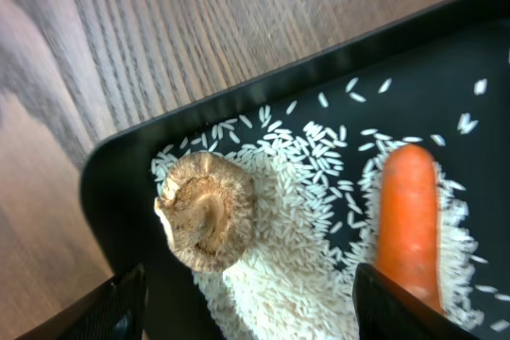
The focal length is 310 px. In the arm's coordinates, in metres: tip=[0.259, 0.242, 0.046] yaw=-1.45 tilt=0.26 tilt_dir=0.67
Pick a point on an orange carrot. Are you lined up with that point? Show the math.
Orange carrot: pixel (406, 256)
Spot straight below the gripper: (265, 216)
Offset right in the image ≈ 0.057 m
Offset up in the image ≈ -0.004 m
Image right, in the arm's axes = (cos(yaw), sin(yaw)) = (cos(-1.45), sin(-1.45)) = (0.121, -0.993)
Image up, in the arm's axes = (-sin(yaw), cos(yaw)) = (0.993, 0.121)
Move = offset right × image right + offset up × image up = 0.057 × (0.121, -0.993) + (-0.004) × (0.993, 0.121) = (0.003, -0.057) m
New position = tip + move = (0.259, 0.242) + (0.003, -0.057) = (0.262, 0.185) m
Distance to move = √(0.003² + (-0.057)²) = 0.057 m
Lined up (within 0.02 m)? 0.057 ≥ 0.02, so no
